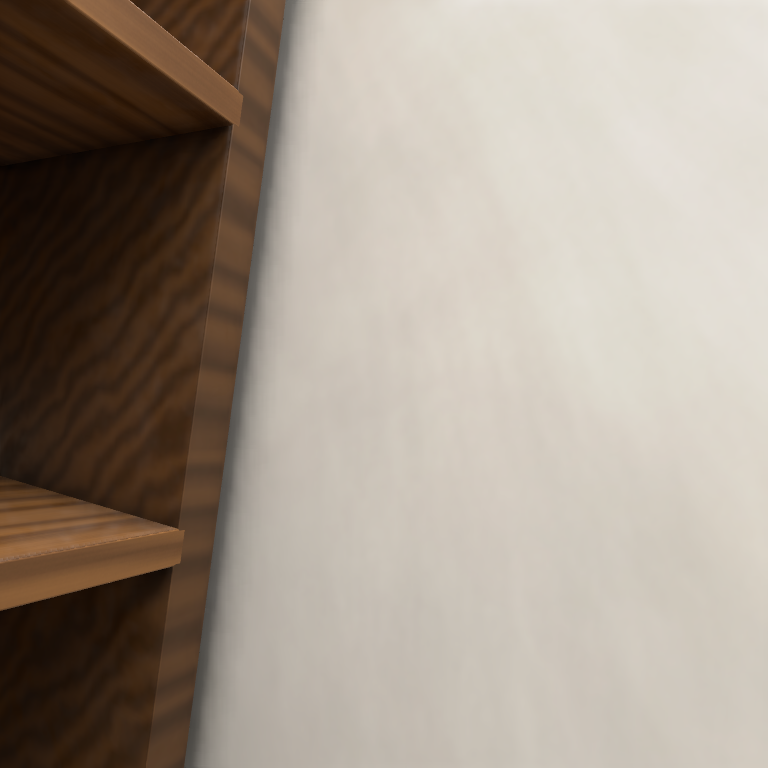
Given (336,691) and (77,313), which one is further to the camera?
(77,313)

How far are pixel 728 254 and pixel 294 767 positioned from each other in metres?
0.566

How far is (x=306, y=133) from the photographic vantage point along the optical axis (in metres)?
0.563

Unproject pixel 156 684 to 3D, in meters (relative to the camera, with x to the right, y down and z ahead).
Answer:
(-0.208, 0.275, 0.494)

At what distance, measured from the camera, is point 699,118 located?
39.6cm

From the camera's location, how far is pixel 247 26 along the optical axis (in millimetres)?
521

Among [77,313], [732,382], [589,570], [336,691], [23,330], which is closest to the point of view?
[732,382]

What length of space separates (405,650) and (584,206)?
0.396 metres

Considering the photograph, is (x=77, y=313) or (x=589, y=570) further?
(x=77, y=313)

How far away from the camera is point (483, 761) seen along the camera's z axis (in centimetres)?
42.4

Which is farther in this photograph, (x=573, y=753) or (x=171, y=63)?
(x=171, y=63)

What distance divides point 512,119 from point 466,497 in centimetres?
32.4

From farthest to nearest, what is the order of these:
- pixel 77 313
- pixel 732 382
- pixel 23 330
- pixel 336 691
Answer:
pixel 23 330, pixel 77 313, pixel 336 691, pixel 732 382

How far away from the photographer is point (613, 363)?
0.408 m

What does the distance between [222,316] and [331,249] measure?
12.5 centimetres

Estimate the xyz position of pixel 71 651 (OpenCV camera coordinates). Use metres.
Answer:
(-0.319, 0.273, 0.550)

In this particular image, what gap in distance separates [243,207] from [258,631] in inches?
16.55

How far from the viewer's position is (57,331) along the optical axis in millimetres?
611

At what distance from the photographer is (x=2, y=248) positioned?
67.9 cm

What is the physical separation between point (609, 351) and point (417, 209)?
0.213 meters

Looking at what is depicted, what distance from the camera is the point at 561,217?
435mm

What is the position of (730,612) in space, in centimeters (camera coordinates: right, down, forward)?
(23.1, 15.3, 36.0)

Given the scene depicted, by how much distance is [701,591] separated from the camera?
14.52 inches
